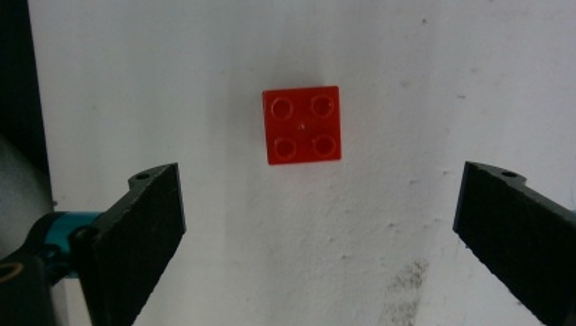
> depth from camera for the small red toy brick at pixel column 302, row 124
(in inches)
5.9
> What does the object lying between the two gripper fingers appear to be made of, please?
It appears to be plastic.
> how far is the small red toy brick at pixel column 302, row 124 from the surface at column 388, row 40 in real life
(in inches)
2.6
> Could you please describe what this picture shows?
A red toy brick with four round studs sits on a scuffed, whitish surface, with dark gripper fingers visible at the left and right edges.
> Find the depth of the surface at column 102, row 59. (in inches)
6.2
> depth check: the surface at column 388, row 40 vs the surface at column 527, row 273, which is farther
surface at column 388, row 40
